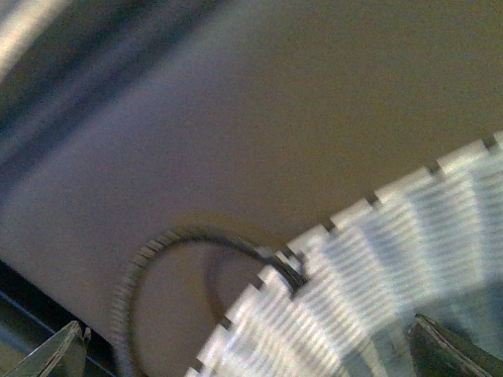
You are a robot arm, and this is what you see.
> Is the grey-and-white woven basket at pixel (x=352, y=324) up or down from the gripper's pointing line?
Down
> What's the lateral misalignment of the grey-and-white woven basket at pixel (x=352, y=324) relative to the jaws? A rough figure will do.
11 centimeters right
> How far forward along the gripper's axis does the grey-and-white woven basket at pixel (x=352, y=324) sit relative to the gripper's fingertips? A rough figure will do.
Approx. 16 centimeters
